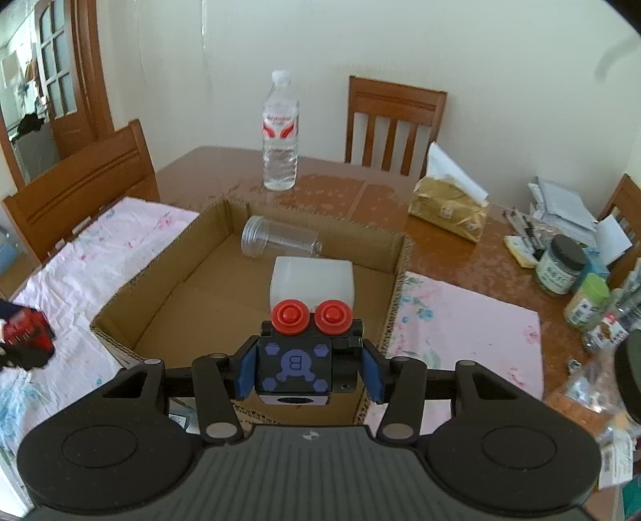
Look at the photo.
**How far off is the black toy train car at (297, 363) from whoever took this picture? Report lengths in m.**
Somewhere near 0.118 meters.

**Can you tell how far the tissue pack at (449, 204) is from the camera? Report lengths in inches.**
It's about 17.1 inches away.

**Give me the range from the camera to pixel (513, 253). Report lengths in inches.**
Somewhere near 16.7 inches.

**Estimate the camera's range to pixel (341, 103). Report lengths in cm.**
About 111.0 centimeters.

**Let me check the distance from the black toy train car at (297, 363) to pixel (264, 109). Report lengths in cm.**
Looks like 46.2 centimeters.

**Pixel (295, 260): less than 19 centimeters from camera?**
No.

